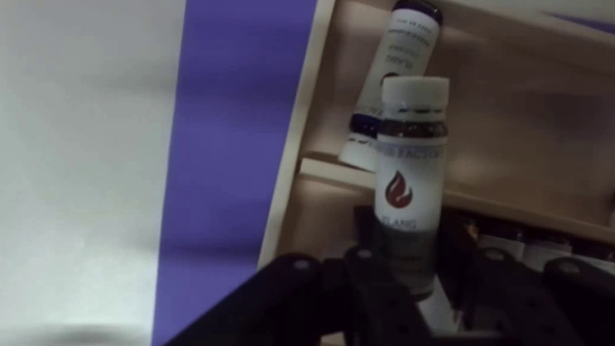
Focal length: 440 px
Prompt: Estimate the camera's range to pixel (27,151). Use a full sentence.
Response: Seen from the camera, pixel (27,151) lies at a depth of 20.2 cm.

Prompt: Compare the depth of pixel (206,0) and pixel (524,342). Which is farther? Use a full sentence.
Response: Seen from the camera, of pixel (206,0) and pixel (524,342) the further one is pixel (206,0).

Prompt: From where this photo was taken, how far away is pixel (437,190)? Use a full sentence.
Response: The distance between the lens and pixel (437,190) is 14.9 cm.

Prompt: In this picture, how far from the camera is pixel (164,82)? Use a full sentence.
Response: The photo places pixel (164,82) at a depth of 21.0 cm.

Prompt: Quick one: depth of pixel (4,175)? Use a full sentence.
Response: Along the camera's viewing axis, pixel (4,175) is 20.1 cm out.

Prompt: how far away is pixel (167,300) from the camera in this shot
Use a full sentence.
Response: Relative to the camera, pixel (167,300) sits at a depth of 20.5 cm.

